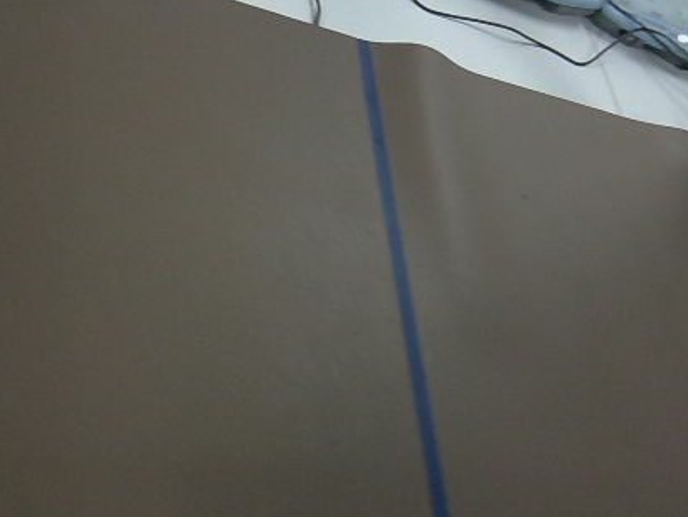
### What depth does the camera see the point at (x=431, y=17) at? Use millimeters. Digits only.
748

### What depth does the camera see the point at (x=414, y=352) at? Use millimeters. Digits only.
436

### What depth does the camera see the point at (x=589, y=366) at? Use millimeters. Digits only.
463

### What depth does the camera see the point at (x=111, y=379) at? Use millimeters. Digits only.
382

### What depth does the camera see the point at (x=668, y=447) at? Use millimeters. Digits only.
449

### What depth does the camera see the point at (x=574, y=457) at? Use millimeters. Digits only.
430

